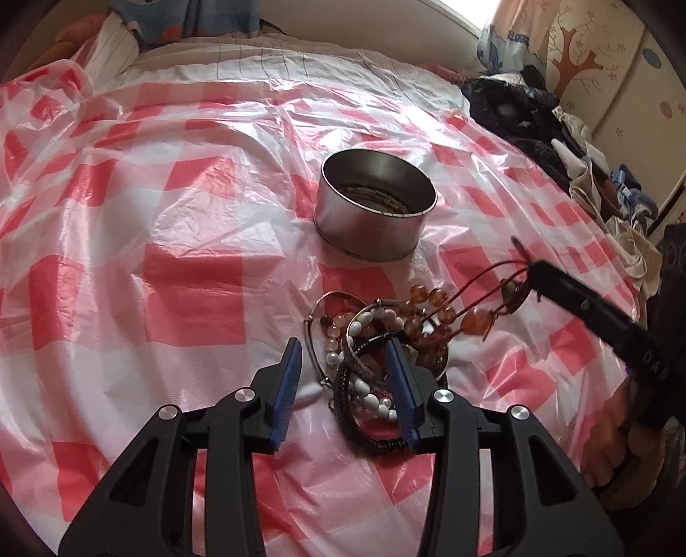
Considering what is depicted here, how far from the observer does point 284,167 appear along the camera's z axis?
22.9 centimetres

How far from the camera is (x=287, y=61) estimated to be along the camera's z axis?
1.546 ft

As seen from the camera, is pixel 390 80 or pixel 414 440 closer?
pixel 414 440

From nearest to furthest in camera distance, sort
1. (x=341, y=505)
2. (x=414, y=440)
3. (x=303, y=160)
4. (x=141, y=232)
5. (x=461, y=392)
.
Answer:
(x=414, y=440)
(x=341, y=505)
(x=141, y=232)
(x=461, y=392)
(x=303, y=160)

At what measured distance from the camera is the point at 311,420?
12.1cm

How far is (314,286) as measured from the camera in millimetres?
163

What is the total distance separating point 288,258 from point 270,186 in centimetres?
8.2

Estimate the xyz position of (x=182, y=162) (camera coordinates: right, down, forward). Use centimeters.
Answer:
(-13.2, -9.8, 17.7)

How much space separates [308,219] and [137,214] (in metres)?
0.133

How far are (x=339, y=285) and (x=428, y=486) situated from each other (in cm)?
13.9

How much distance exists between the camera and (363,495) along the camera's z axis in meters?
0.097

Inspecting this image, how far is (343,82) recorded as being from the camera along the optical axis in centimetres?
51.7

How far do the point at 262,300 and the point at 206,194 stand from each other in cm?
9.2

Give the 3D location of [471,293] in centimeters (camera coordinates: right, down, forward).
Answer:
(11.1, 1.2, 20.6)

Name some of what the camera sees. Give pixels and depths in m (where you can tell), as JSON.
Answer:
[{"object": "red-and-white checked plastic sheet", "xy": [171, 266], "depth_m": 0.121}, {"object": "round metal tin", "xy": [373, 201], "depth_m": 0.246}, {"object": "amber bead bracelet", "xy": [433, 317]}]

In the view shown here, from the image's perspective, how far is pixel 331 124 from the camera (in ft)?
1.013

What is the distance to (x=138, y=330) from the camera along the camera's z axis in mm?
102

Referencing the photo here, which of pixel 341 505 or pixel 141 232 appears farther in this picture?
pixel 141 232
